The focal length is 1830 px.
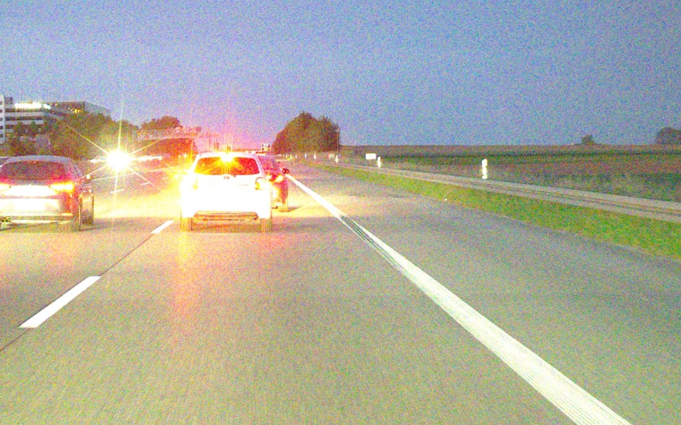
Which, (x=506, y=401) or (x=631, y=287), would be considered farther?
(x=631, y=287)

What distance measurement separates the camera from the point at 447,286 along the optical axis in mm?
20629

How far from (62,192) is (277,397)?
21264 millimetres

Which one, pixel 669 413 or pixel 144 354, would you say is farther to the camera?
pixel 144 354

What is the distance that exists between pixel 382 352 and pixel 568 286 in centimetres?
700

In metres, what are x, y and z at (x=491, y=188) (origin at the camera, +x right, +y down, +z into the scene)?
(4.42, -0.71, 53.53)

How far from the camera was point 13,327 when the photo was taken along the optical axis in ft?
50.9

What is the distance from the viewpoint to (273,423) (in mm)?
10188

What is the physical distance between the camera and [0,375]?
12.2m

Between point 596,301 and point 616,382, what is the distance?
263 inches

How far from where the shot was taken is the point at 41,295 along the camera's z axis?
19.0 meters

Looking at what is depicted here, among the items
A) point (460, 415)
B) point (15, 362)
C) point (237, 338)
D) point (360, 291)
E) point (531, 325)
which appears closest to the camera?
point (460, 415)

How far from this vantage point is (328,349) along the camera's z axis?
1418cm

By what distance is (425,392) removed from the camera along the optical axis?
11.5 meters

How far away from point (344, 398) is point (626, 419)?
1.84 meters

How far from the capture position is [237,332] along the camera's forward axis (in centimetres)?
1525

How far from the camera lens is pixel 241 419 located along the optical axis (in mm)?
10319

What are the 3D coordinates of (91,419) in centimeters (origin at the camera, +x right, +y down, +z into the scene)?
(-141, 116, 1032)

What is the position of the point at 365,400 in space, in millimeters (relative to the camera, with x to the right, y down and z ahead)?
(152, 1140, 11157)

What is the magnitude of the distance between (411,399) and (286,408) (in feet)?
2.97

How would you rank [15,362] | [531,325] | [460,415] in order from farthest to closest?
[531,325] > [15,362] > [460,415]

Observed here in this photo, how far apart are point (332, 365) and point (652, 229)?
1745 centimetres
